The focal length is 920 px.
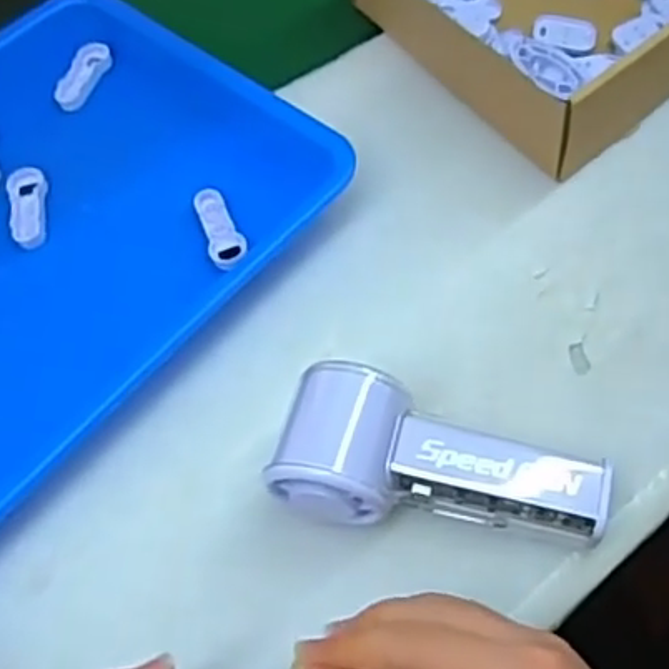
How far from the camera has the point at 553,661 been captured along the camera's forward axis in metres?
0.336

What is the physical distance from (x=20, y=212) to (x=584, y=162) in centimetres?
31.7

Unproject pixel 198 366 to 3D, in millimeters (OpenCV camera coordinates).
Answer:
(-66, 16, 497)

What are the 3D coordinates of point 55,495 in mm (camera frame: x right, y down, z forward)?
(-127, 74, 471)

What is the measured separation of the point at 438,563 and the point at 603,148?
253mm

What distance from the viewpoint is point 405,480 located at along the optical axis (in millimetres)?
421

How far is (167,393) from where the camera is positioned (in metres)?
0.493

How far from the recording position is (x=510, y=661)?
13.28 inches

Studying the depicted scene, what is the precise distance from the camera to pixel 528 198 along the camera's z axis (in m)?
0.526

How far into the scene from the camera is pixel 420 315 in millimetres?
499

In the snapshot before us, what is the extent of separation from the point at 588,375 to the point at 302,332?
0.502 ft

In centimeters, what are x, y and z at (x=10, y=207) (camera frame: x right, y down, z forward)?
(-17.5, -7.2, 55.2)

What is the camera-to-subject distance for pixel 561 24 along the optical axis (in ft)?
1.862

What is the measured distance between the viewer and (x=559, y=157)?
505mm

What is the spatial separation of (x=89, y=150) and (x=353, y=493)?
28.0cm

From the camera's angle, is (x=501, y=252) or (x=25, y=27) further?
(x=25, y=27)

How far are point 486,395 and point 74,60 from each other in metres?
0.331

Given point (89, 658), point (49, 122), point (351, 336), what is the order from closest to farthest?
1. point (89, 658)
2. point (351, 336)
3. point (49, 122)

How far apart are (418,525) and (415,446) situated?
0.160ft

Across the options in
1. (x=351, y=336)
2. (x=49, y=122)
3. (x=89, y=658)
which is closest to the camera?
(x=89, y=658)

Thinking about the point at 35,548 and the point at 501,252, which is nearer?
the point at 35,548

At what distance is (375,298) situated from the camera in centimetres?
50.6
